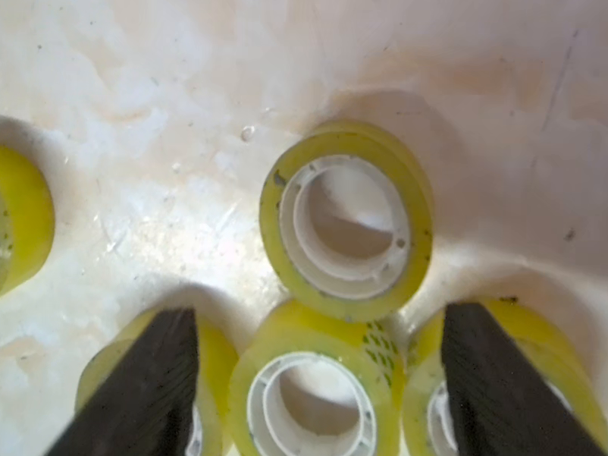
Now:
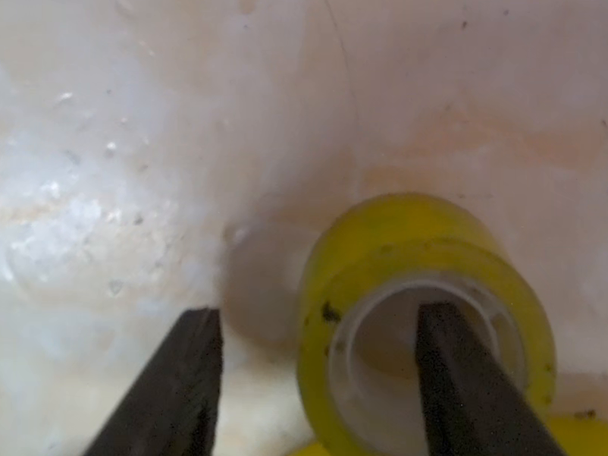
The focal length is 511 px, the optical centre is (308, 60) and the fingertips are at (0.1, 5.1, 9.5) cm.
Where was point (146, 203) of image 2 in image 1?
[194, 112]
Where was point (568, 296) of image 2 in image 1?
[486, 195]
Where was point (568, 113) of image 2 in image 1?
[474, 52]
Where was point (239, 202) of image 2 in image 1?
[250, 113]
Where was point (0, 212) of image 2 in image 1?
[114, 116]
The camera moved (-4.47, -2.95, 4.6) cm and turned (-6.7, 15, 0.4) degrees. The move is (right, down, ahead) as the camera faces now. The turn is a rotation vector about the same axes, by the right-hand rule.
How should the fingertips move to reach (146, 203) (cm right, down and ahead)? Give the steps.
Match in image 1: (194, 112)
Lens distortion: small
Corrected for the turn = (194, 112) rotated by (6.7, -15, -0.4) degrees = (42, 55)
Parallax in y = 55 - 203 = -148 px
Pixels from centre = 55 - 60 = -5 px
Depth = (focal length * move down - pixels from centre * move ahead) / parallax = (511 * (-2.95) - (-5) * 4.6) / (-148) = (-1507.45 - (-23)) / (-148) = -1484.45 / (-148) = 10.0 cm
Right of the camera = (x - centre x) * depth / focal length = (146 - 308) * 10.0 / 511 = -3.2 cm
Down from the camera = (y - centre y) * depth / focal length = (203 - 60) * 10.0 / 511 = 2.8 cm
From the fingertips = (right, down, depth) - fingertips = (-3.2, 2.8, 10.0) - (0.1, 5.1, 9.5) = (-3.3, -2.3, 0.5) cm
Between the fingers? no
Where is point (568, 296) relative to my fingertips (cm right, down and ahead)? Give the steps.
Match in image 1: (486, 195)
Lens distortion: small
Corrected for the turn = (486, 195) rotated by (6.7, -15, -0.4) degrees = (344, 126)
Parallax in x = 344 - 568 = -224 px
Pixels from centre = 344 - 308 = 36 px
Depth = (focal length * move right - pixels from centre * move ahead) / parallax = (511 * (-4.47) - 36 * 4.6) / (-224) = (-2284.17 - 165.6) / (-224) = -2449.77 / (-224) = 10.9 cm
Right of the camera ~ 5.6 cm
Down from the camera ~ 4.7 cm
From the fingertips = (right, down, depth) - fingertips = (5.6, 4.7, 10.9) - (0.1, 5.1, 9.5) = (5.5, -0.4, 1.4) cm
Between the fingers? no
